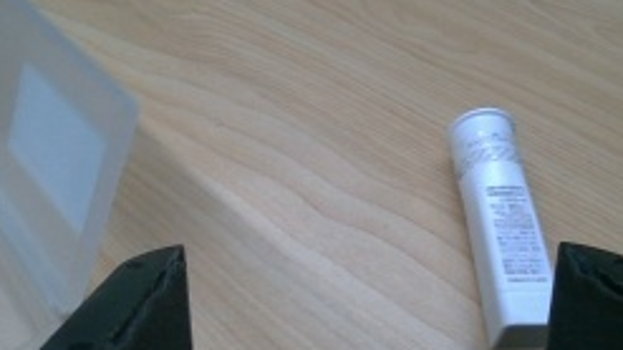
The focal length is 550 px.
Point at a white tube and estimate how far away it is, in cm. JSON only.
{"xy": [513, 270], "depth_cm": 16.9}
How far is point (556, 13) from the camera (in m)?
0.29
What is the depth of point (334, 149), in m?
0.23
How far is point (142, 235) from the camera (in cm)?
20.6
